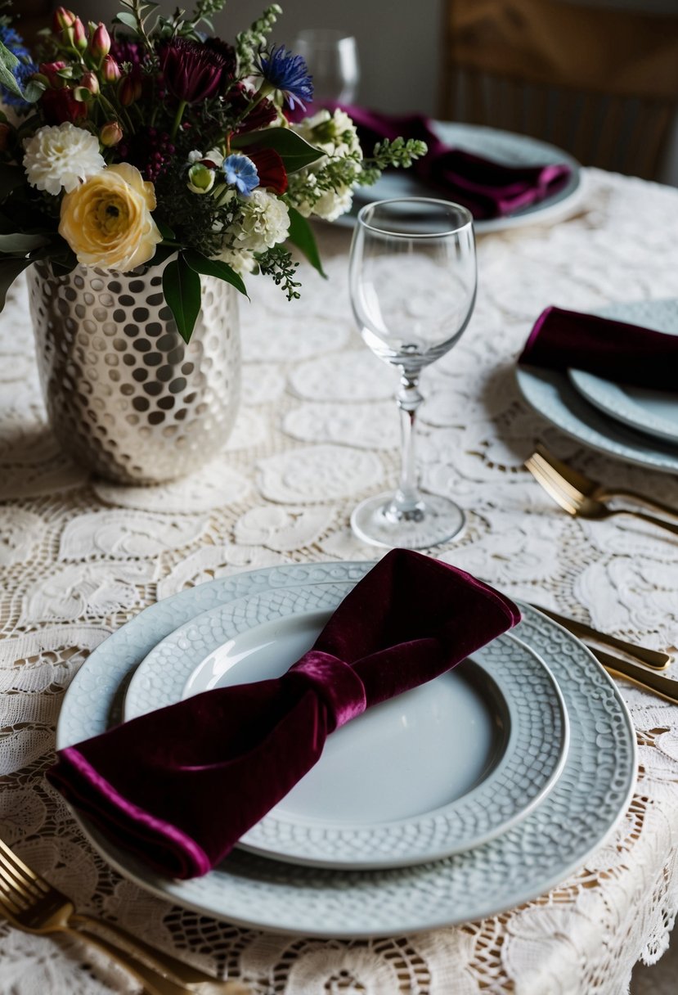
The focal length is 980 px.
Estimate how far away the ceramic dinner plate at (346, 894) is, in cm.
46.3
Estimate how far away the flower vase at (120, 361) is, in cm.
78.9
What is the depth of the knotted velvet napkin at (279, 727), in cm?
51.1
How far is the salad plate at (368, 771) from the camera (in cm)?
53.8
